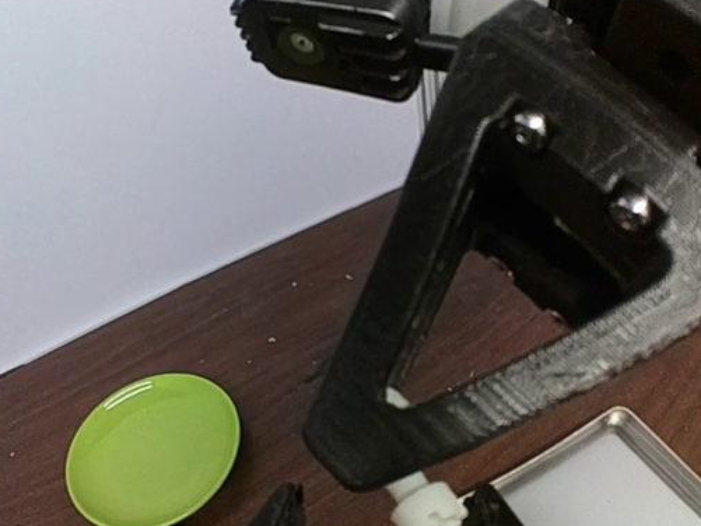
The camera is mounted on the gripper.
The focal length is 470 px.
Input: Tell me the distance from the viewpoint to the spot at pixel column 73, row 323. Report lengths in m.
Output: 0.494 m
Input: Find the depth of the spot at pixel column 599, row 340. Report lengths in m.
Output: 0.060 m
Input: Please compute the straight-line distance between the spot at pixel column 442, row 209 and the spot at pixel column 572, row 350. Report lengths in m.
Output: 0.029 m
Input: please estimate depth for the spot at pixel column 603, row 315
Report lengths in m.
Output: 0.061 m
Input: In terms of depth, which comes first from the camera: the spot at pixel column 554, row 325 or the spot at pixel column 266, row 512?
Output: the spot at pixel column 266, row 512
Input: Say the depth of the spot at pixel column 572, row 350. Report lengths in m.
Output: 0.061 m
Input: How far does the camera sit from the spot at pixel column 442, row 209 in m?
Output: 0.072 m
